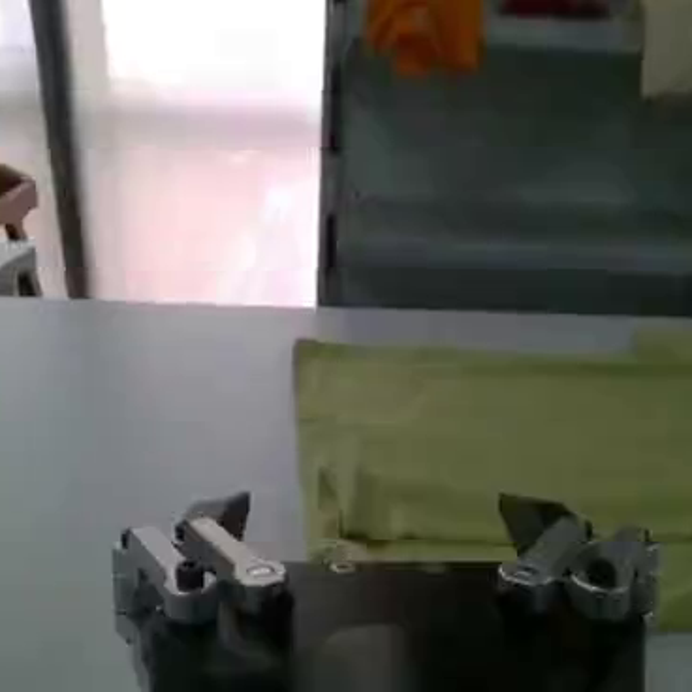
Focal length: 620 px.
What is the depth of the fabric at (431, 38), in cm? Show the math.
True size ≈ 17.6 cm
Edge pixels: (367, 38), (480, 38)
Apparent size = 480 − 367 = 113 px
Distance = focal length × true size / apparent size = 620 × 17.6 / 113 = 96.6 cm
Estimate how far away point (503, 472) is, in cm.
34.2
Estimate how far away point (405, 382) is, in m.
0.44
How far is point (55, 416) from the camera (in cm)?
37.9
